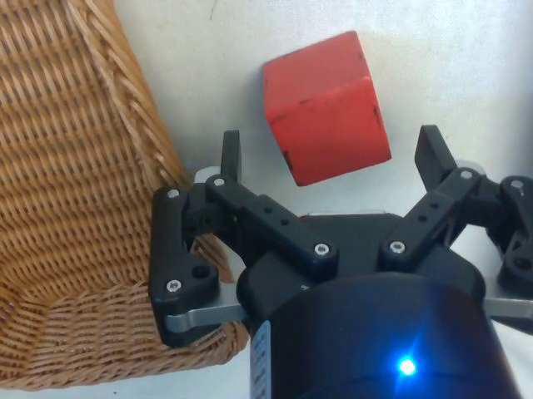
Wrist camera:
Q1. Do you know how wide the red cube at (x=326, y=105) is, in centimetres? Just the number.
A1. 4.7

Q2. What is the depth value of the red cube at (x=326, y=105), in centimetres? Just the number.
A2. 21.9

